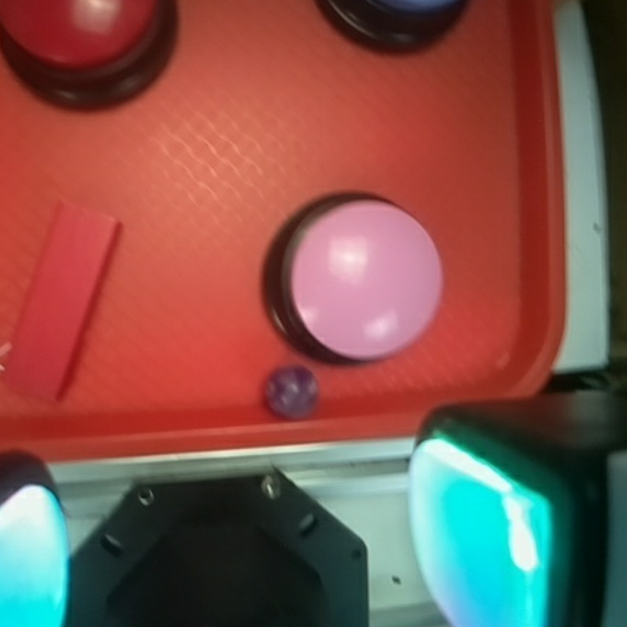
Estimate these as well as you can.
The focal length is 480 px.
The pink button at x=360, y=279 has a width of 72mm.
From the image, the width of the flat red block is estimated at 30mm.
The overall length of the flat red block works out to 91mm.
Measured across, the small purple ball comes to 25mm.
